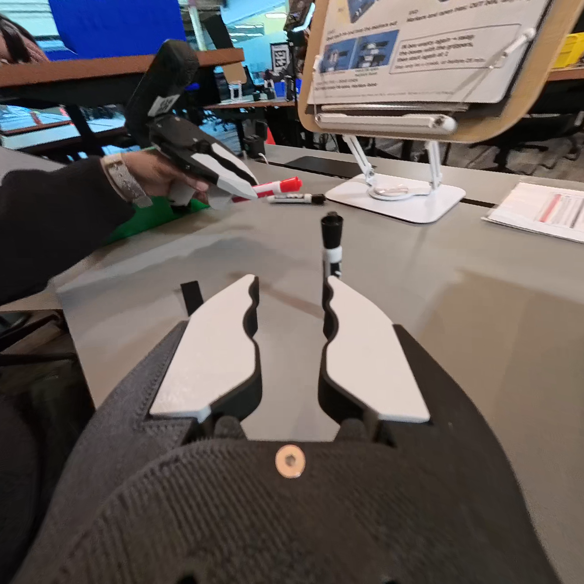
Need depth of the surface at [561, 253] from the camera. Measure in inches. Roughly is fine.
12
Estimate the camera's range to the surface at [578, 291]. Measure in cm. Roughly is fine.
26
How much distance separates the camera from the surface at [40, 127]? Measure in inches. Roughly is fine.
110
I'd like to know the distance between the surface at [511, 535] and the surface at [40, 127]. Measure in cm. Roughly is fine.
446
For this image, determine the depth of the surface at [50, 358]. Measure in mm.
1097
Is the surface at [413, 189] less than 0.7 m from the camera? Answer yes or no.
Yes.
